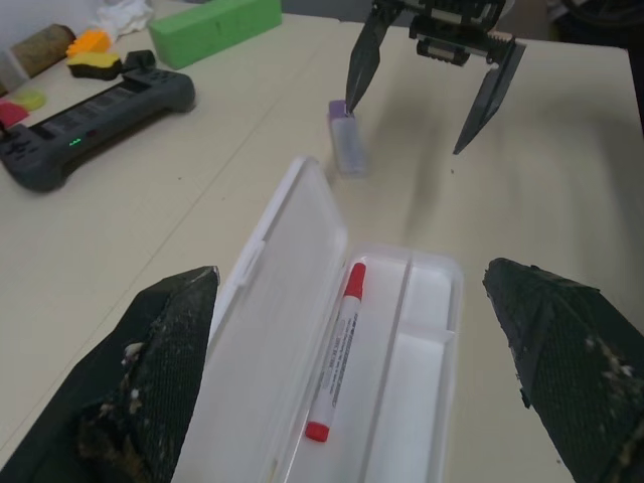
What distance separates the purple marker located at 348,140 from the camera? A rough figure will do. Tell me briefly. 0.40 metres or so.
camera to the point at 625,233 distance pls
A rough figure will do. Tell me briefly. Maybe 0.31 metres.
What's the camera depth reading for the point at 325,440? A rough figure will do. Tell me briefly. 0.22 metres.
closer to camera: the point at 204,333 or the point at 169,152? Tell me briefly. The point at 204,333 is closest.
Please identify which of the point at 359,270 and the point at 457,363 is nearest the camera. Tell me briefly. The point at 457,363 is closer to the camera.
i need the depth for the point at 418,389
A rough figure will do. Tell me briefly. It's 0.24 metres away.
